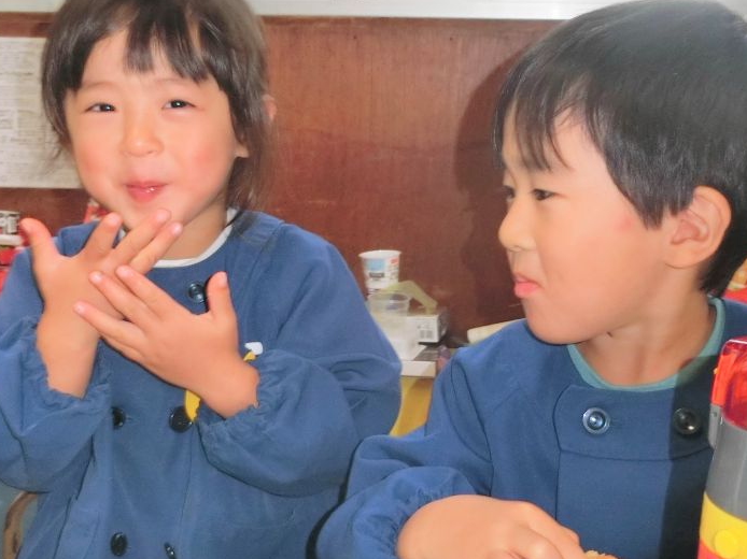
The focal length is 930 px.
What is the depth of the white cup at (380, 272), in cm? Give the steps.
Edges: (372, 250), (372, 293)
True size ~ 9.7 cm
Size in the image = 293 - 250 = 43 px
Depth = focal length * true size / size in the image = 930 * 9.7 / 43 = 209.8 cm
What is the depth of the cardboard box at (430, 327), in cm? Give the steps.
Edges: (408, 320), (447, 320)
True size ~ 8.3 cm
Size in the image = 447 - 408 = 39 px
Depth = focal length * true size / size in the image = 930 * 8.3 / 39 = 197.9 cm
